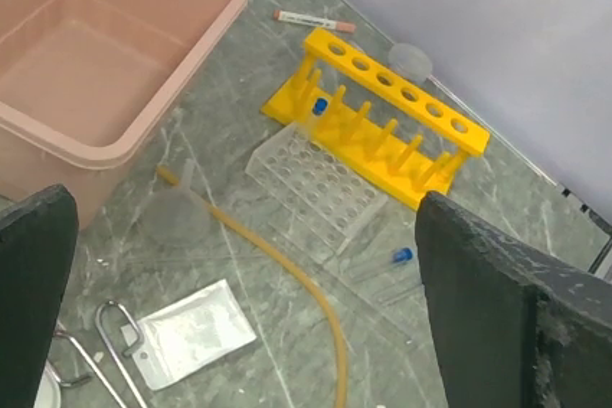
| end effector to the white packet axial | 114 millimetres |
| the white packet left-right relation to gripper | Left |
